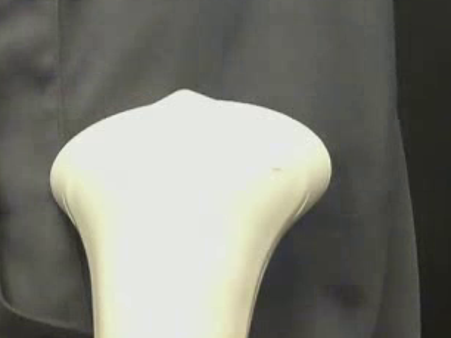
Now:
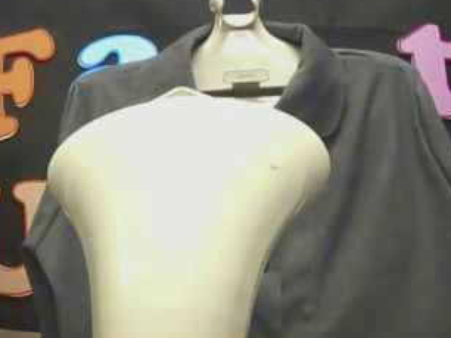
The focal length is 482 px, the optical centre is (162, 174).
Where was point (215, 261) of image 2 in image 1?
moved
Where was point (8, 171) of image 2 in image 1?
out of view
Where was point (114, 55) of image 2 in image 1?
out of view
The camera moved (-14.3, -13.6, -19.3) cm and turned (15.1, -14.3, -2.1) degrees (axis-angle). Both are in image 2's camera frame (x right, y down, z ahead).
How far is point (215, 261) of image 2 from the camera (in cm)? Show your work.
In image 1: it moved, so can't triangulate
Depth by eye ≈ 12.7 cm
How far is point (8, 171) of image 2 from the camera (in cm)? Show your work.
In image 1: out of view, so can't triangulate
Depth by eye ≈ 117.3 cm
